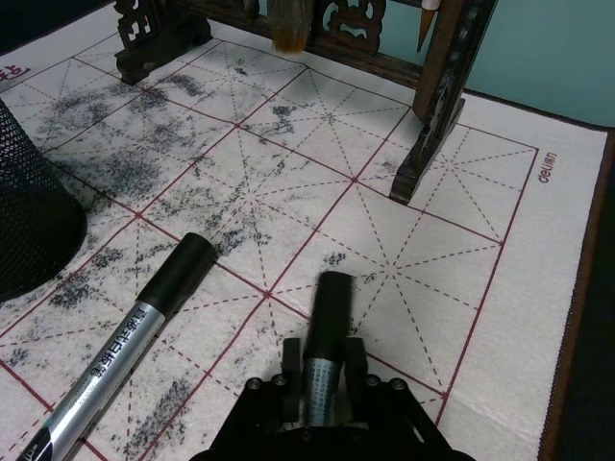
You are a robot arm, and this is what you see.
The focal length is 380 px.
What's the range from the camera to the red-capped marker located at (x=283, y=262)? Not visible
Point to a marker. (x=327, y=311)
